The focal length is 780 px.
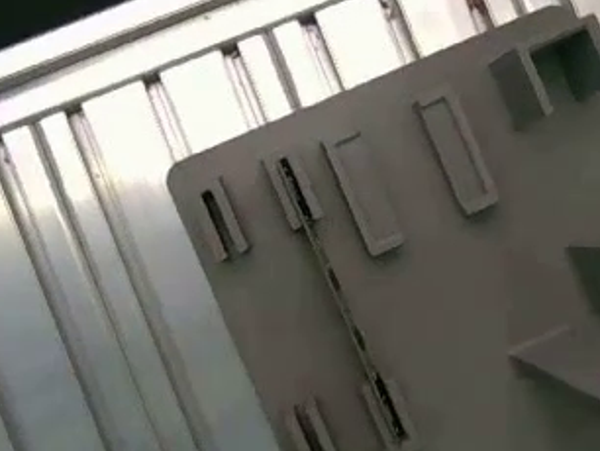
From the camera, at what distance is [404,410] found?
1.139 ft

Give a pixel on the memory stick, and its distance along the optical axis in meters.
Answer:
(336, 283), 0.362 meters

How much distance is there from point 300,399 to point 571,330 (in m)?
0.132

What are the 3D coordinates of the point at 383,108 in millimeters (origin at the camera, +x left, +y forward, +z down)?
(-39, 364, -55)

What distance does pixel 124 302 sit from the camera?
0.367 meters

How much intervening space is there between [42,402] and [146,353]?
54 millimetres

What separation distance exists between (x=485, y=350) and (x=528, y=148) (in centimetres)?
9.7

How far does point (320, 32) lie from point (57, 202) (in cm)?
15.0

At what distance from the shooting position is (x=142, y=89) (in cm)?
36.7

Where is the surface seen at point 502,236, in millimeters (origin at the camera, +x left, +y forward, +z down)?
(-95, 367, 5)

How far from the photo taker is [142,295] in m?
0.370

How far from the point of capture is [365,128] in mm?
363

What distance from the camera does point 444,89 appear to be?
35.5 centimetres

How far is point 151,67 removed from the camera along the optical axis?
0.366 m

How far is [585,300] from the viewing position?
1.212 ft
